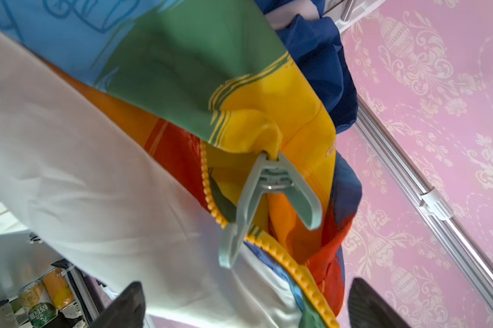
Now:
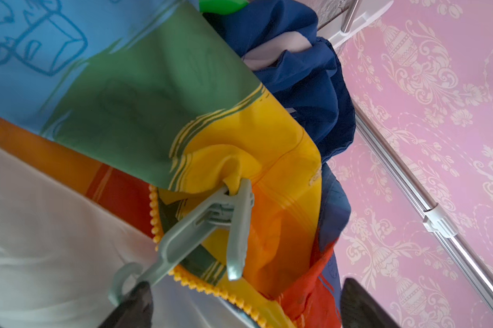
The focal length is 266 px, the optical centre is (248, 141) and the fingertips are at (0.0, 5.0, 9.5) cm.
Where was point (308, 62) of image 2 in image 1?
[317, 30]
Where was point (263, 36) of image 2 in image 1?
out of view
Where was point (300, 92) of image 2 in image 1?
[310, 64]
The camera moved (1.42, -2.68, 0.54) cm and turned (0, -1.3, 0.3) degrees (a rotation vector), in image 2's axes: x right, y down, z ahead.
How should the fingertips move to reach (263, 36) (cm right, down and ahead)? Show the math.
In image 1: out of view, so can't triangulate
Depth by eye ≈ 19.1 cm
Right of the camera ≈ 1.1 cm
Down from the camera ≈ -7.1 cm
From the fingertips = (right, down, depth) - fingertips = (1.1, -7.1, 19.1) - (0.0, 5.0, 9.5) = (1.1, -12.1, 9.6) cm
Between the fingers? no
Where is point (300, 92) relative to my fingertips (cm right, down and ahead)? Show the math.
In image 1: (310, 64)
Lens distortion: small, but non-square pixels can throw off triangulation
Depth by eye ≈ 25.3 cm
Right of the camera ≈ 5.0 cm
Down from the camera ≈ -4.4 cm
From the fingertips = (right, down, depth) - fingertips = (5.0, -4.4, 25.3) - (0.0, 5.0, 9.5) = (5.0, -9.4, 15.8) cm
Between the fingers? no
